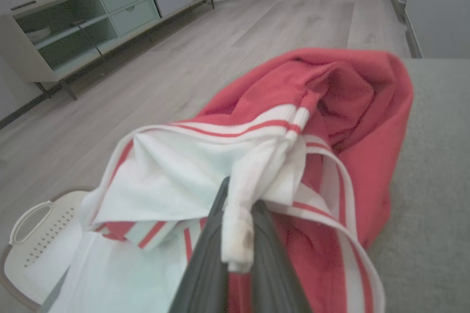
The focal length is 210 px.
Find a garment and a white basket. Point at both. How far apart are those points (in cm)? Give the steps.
Garment: pixel (350, 109), depth ≈ 10.9 cm
White basket: pixel (34, 243), depth ≈ 47.6 cm
Gap in the image plane ≈ 57.7 cm
Depth gap = 47.6 - 10.9 = 36.7 cm
Total distance = sqrt(gap in the image plane^2 + depth gap^2) = sqrt(57.7^2 + 36.7^2) = 68.4 cm
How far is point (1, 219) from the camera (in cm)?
73.7
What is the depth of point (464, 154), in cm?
13.0
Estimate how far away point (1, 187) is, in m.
0.872
